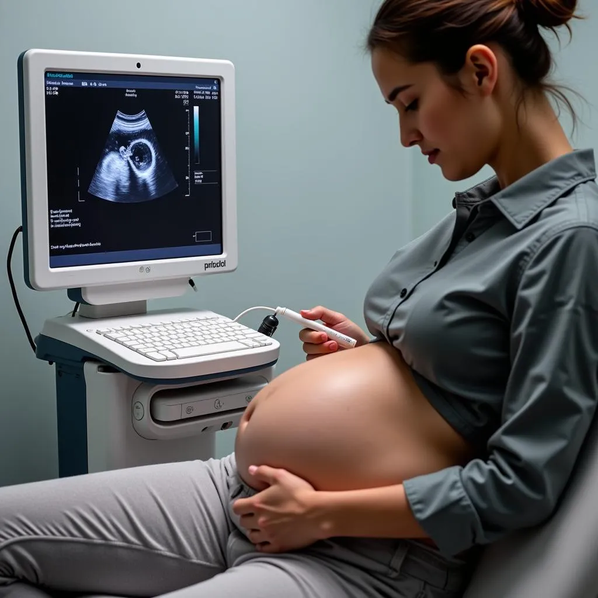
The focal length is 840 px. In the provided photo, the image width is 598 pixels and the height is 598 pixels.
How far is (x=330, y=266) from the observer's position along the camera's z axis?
261 cm

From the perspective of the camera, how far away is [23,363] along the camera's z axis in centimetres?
204

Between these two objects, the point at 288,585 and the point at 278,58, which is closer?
the point at 288,585

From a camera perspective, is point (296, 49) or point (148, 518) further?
point (296, 49)

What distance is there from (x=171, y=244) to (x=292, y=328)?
2.73ft

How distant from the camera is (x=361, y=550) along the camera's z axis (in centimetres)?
108

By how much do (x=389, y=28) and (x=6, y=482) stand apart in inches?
59.1

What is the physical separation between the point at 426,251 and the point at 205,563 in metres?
0.57

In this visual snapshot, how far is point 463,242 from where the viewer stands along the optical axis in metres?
1.20

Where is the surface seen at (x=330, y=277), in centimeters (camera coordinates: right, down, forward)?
(10, -7, 261)

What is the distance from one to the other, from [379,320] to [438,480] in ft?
0.95

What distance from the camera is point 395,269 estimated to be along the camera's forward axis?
1.29 meters

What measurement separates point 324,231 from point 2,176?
39.3 inches

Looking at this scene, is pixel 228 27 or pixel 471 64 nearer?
pixel 471 64

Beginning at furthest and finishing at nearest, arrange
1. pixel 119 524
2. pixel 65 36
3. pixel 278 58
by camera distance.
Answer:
pixel 278 58
pixel 65 36
pixel 119 524

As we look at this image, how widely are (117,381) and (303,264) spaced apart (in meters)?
1.06

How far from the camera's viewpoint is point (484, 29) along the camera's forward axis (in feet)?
3.54

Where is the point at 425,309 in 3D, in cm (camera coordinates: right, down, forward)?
(17, 1, 110)

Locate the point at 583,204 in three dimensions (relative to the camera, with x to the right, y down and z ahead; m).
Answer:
(0.35, -0.12, 1.03)

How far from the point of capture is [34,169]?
5.12ft

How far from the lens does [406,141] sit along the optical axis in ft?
3.93

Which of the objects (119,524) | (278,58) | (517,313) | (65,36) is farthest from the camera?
(278,58)

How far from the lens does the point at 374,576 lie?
1.07 m
